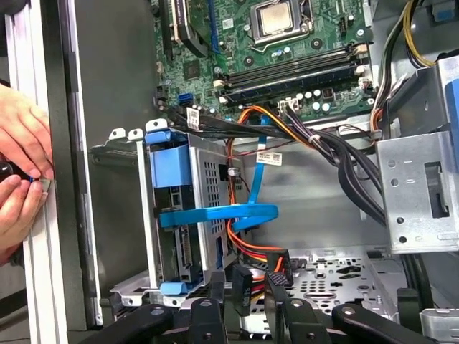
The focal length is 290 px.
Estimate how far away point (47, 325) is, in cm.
44.5
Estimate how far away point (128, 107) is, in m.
0.290
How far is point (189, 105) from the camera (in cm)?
34.2
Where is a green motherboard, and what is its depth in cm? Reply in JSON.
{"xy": [251, 41], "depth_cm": 32.8}
